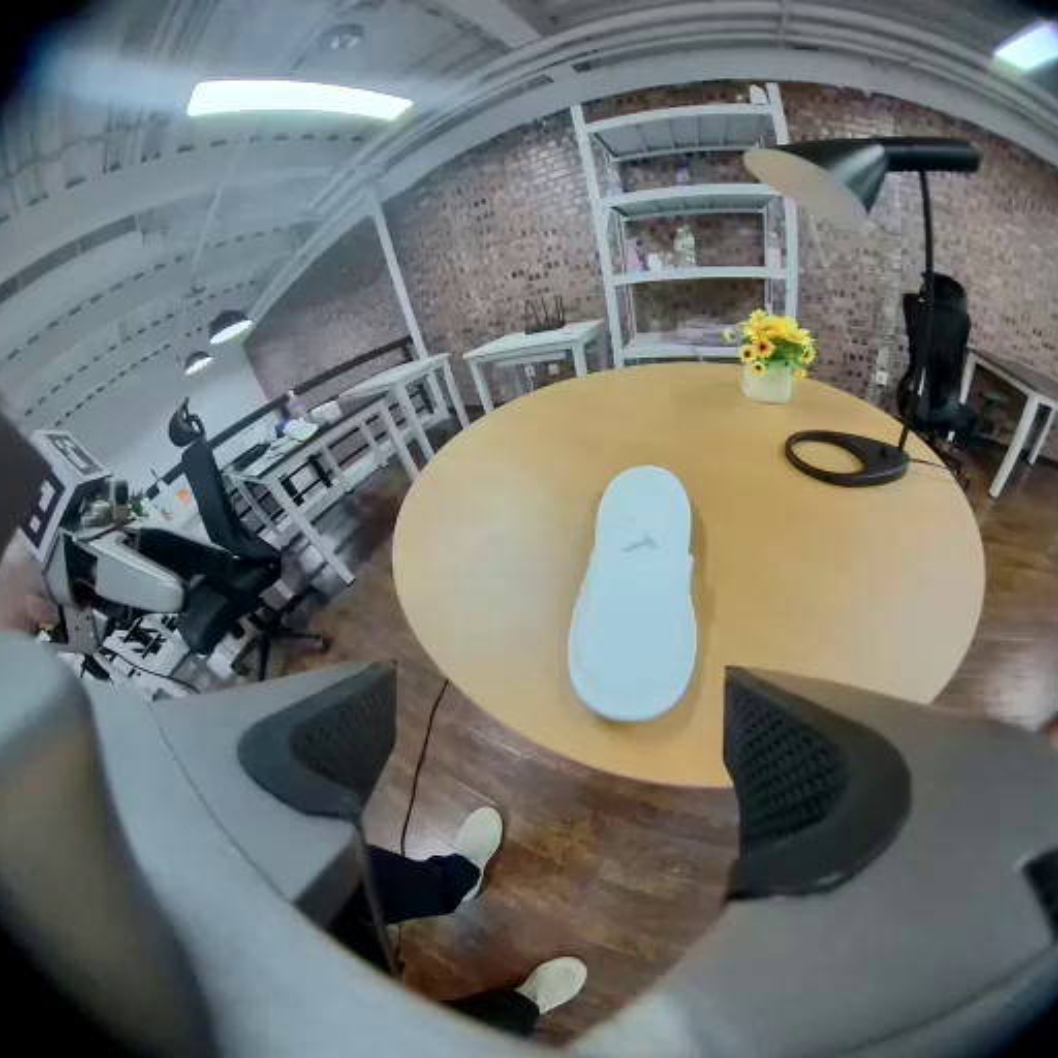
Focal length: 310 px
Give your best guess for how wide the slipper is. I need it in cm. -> About 9.9 centimetres.
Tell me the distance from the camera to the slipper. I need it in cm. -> The depth is 27.0 centimetres.
